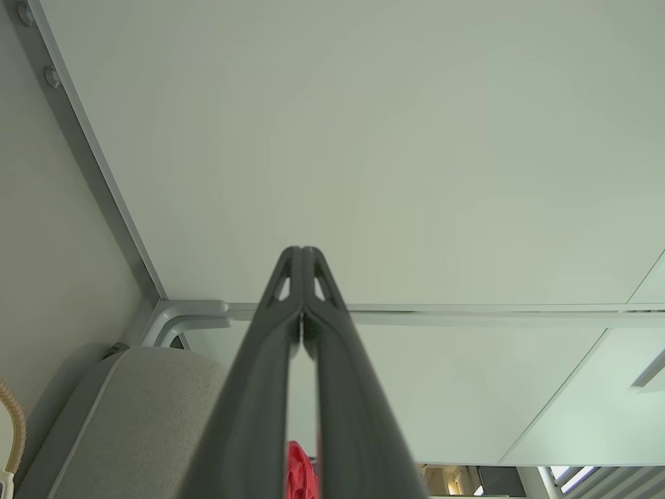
From the camera's viewpoint, is point column 331, row 23 closer in than point column 571, row 127? Yes or no? -> Yes
Distance to point column 383, row 347 exceeds distance to point column 230, row 262 by how much? -> 0.211 meters
From the camera, how far is point column 566, row 159? -> 0.618 meters
Distance of point column 287, row 152 from camera < 1 meter? Yes or no? -> Yes
